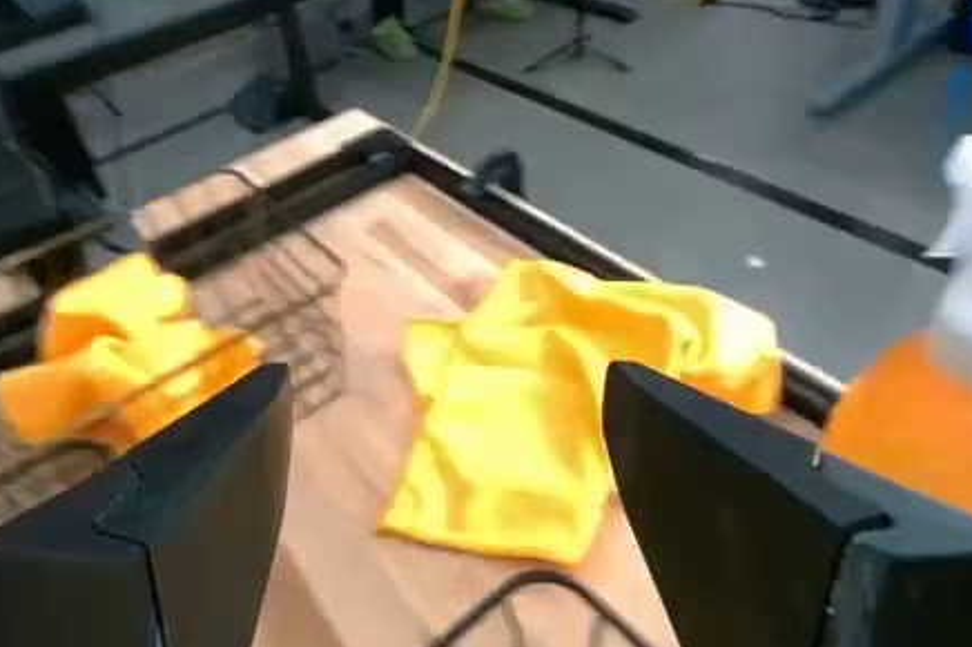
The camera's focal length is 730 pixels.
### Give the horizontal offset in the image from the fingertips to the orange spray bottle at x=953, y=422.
right by 19.8cm

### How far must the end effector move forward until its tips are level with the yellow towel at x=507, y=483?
29.8cm

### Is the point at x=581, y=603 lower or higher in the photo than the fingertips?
lower

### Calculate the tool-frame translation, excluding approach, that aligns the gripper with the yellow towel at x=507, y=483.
right by 6.4cm, down by 23.9cm

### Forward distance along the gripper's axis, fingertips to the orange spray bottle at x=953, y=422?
13.6cm

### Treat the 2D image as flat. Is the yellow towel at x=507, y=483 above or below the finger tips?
below

